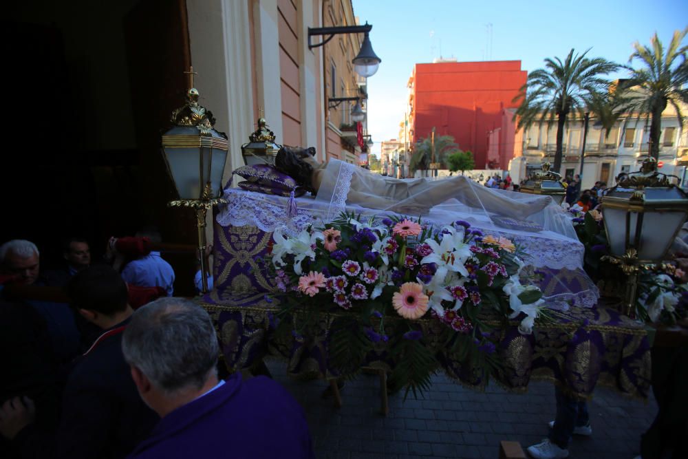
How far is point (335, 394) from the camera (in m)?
3.21
